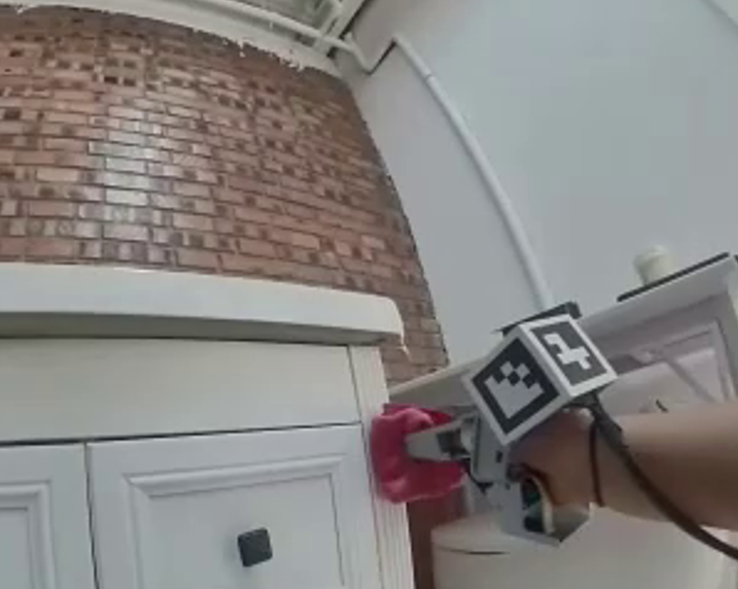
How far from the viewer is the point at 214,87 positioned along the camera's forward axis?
140.2 centimetres

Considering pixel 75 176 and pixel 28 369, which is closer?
pixel 28 369

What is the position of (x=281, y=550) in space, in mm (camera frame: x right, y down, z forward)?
(-67, 240, 294)

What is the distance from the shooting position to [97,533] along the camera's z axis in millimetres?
194

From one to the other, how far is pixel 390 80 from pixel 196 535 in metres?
2.141

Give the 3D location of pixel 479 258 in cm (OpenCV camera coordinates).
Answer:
(41.0, -13.9, 152.0)

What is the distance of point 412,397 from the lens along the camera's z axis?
814 mm

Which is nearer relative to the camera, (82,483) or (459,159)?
(82,483)

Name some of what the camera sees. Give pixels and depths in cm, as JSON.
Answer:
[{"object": "cabinet", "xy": [92, 525], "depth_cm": 19.5}, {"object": "cloth", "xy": [390, 459], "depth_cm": 38.8}]

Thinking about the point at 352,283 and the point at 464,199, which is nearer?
the point at 352,283

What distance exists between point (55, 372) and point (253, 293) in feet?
0.677

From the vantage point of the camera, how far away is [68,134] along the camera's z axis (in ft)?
2.868

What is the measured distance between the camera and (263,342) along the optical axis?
0.391 m

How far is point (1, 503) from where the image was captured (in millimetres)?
155

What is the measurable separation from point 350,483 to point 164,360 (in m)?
0.240

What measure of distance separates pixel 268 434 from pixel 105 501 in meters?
0.172

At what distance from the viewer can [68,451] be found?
0.691 ft

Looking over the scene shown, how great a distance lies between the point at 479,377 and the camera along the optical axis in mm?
292
